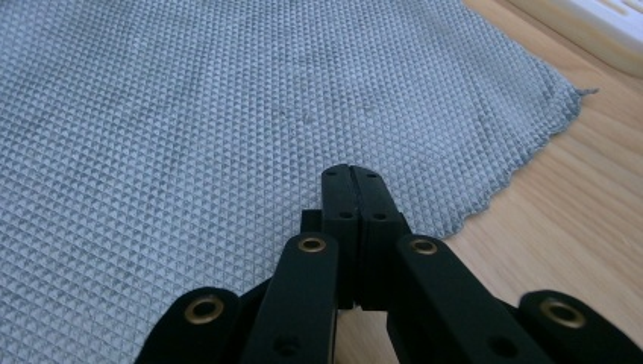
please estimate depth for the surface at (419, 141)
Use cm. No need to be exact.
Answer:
The surface at (419, 141) lies at roughly 13 cm from the camera.
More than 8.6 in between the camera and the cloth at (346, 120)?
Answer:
No
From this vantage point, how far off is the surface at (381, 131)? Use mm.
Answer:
In camera coordinates, the surface at (381, 131) has a depth of 117 mm.
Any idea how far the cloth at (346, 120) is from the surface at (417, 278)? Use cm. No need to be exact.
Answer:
The estimated distance from the surface at (417, 278) to the cloth at (346, 120) is 7 cm.
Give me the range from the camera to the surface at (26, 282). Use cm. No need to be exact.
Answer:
In camera coordinates, the surface at (26, 282) has a depth of 9 cm.
